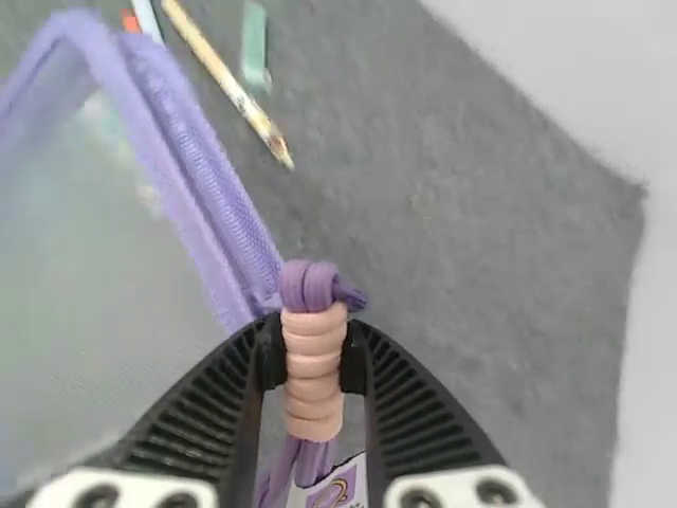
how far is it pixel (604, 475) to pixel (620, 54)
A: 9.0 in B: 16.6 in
B
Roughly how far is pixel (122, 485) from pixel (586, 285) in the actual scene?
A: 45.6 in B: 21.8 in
B
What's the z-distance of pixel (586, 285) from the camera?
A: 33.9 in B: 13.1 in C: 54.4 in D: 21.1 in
D
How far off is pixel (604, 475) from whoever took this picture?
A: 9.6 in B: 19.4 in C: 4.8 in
B
